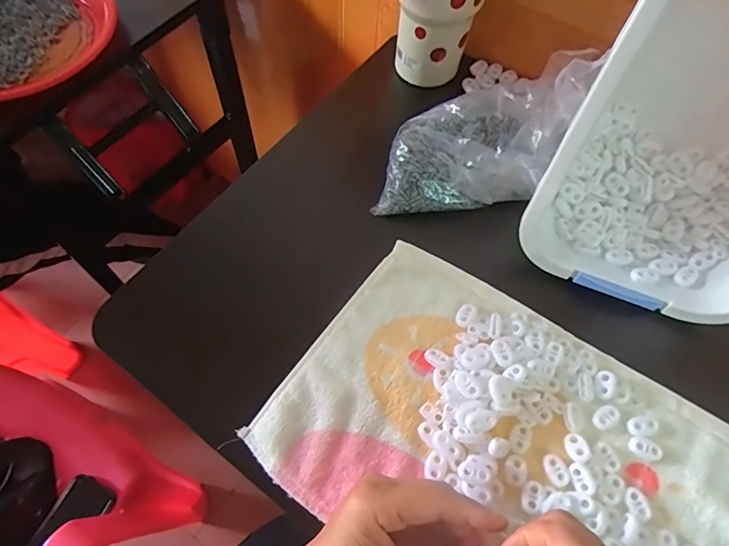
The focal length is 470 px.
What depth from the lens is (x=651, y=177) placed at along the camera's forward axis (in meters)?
0.43

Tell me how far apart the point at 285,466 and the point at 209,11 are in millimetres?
623

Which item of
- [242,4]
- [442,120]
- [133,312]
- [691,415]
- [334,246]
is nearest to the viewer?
[691,415]

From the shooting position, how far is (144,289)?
15.84 inches

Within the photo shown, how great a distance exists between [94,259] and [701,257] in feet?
3.03

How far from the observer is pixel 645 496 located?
337mm

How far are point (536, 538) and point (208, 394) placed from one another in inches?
14.28

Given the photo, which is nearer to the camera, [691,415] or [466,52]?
[691,415]

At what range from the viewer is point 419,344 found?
0.39 meters

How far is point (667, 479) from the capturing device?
1.143 ft

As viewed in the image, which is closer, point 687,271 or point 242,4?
point 687,271

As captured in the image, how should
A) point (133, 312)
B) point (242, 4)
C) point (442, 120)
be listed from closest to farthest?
point (133, 312), point (442, 120), point (242, 4)

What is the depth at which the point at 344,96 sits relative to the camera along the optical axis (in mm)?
507

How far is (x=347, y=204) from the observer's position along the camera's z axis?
0.53 m

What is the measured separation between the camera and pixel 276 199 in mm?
467

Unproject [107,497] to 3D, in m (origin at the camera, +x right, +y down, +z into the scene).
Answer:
(-0.409, 0.357, 0.693)

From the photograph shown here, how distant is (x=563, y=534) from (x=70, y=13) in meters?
0.74

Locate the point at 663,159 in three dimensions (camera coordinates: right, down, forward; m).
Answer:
(0.259, -0.098, 0.435)

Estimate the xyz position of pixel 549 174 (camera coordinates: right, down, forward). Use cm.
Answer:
(13.6, -7.2, 36.4)

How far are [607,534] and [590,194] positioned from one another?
10.81 inches

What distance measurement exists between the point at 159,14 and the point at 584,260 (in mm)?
587

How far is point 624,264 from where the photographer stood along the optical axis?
0.42 m

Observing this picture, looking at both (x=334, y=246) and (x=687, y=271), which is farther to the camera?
(x=334, y=246)
